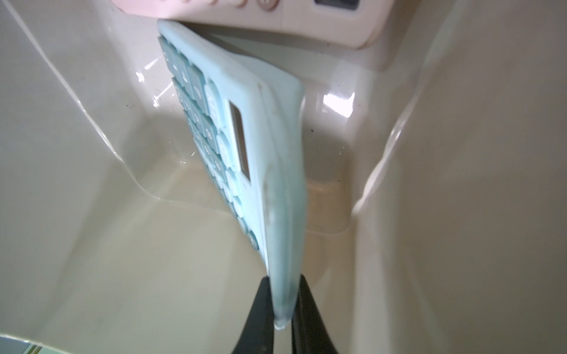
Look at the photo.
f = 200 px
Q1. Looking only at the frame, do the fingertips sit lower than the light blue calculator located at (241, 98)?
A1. yes

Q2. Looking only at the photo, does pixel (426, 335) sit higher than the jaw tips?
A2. no

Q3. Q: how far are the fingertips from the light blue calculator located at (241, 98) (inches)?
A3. 3.2 in

